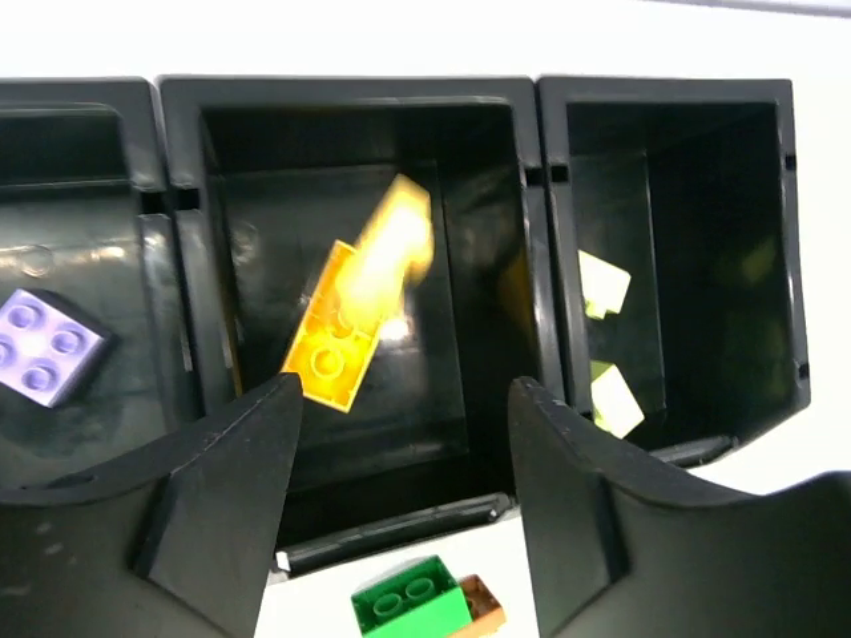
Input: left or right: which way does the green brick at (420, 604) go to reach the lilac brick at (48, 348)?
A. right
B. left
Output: B
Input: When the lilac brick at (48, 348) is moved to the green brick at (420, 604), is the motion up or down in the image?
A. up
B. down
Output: B
